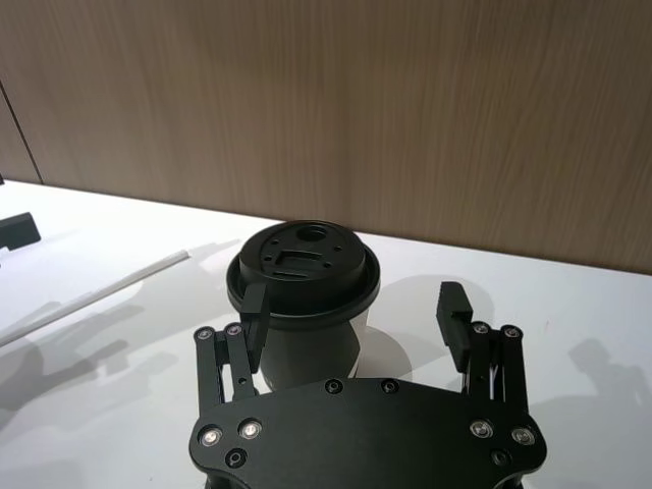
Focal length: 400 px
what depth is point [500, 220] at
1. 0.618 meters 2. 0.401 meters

2. 0.401 meters

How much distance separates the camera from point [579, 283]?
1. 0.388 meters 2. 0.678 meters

1. 0.388 meters

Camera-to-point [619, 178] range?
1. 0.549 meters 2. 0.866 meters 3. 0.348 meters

3. 0.348 meters

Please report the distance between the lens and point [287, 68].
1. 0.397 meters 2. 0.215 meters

1. 0.397 meters

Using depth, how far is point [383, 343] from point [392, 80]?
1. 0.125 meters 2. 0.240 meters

2. 0.240 meters

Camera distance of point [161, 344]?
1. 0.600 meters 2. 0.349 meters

2. 0.349 meters

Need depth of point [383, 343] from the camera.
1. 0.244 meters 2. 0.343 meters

2. 0.343 meters

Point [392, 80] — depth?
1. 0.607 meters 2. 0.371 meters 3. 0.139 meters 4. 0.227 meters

2. 0.371 meters

